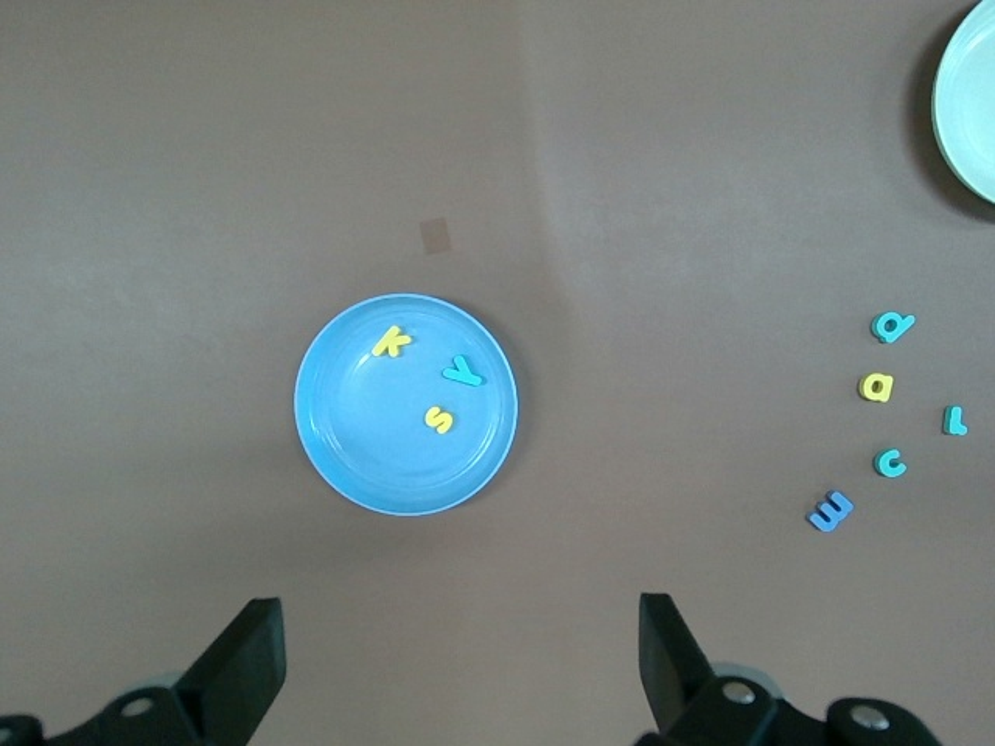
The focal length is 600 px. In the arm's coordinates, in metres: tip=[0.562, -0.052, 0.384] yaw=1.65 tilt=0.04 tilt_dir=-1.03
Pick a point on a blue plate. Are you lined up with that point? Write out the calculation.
Blue plate: pixel (406, 397)
Where the gripper would land: (506, 405)
Error right in the picture ≈ -0.091 m
Error up in the picture ≈ 0.007 m
Picture right, in the arm's axes = (cos(yaw), sin(yaw)) = (cos(1.65), sin(1.65)) = (-0.079, 0.997)
Picture up, in the arm's axes = (-sin(yaw), cos(yaw)) = (-0.997, -0.079)
Move = error right * picture right + error up * picture up = -0.091 * (-0.079, 0.997) + 0.007 * (-0.997, -0.079) = (0.000, -0.091) m
Target = tip + move = (0.562, -0.052) + (0.000, -0.091) = (0.562, -0.143) m
Length of the move = sqrt(0.000^2 + (-0.091)^2) = 0.091 m
Lined up (within 0.02 m)? 0.091 >= 0.02, so no
